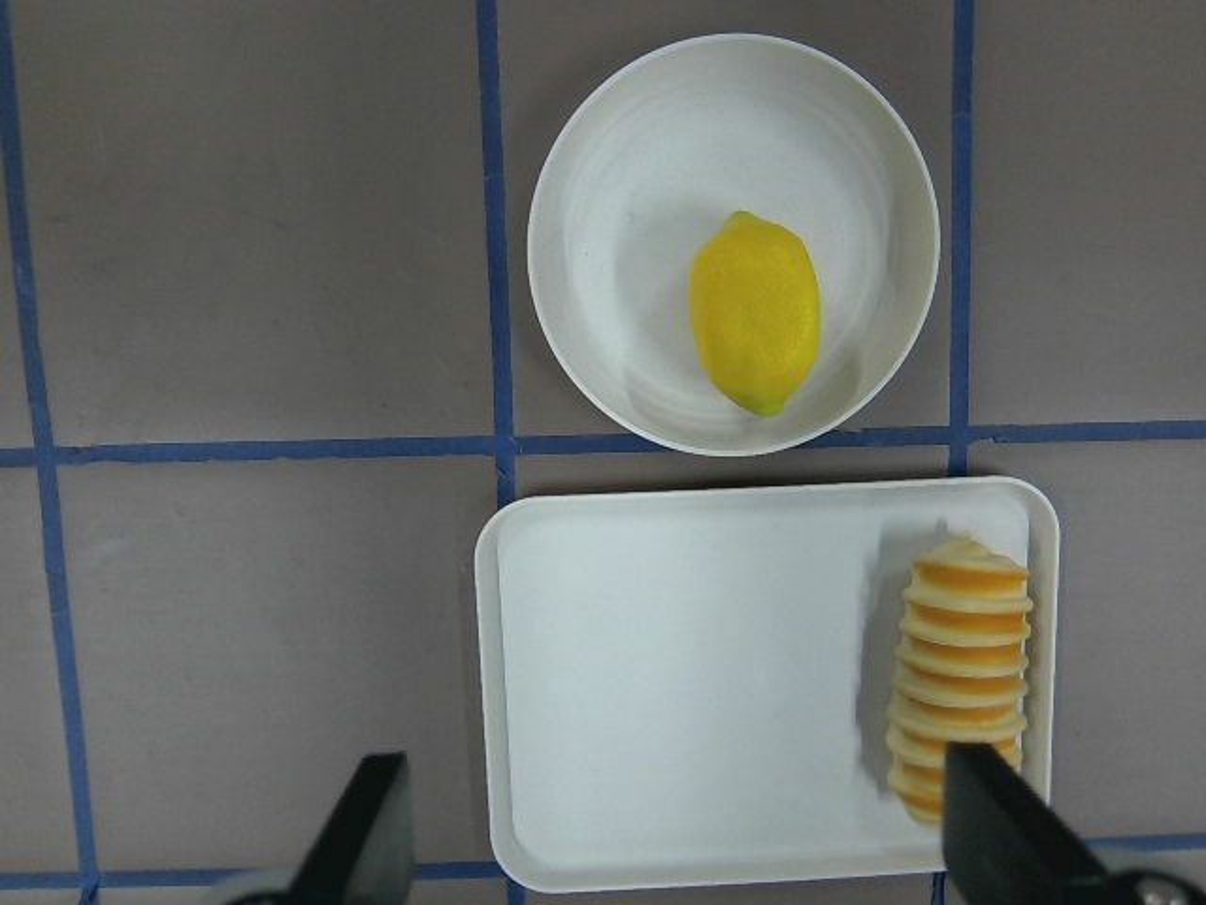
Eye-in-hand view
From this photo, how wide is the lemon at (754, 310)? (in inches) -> 2.3
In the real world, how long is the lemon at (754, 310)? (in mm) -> 91
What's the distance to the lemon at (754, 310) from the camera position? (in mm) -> 388
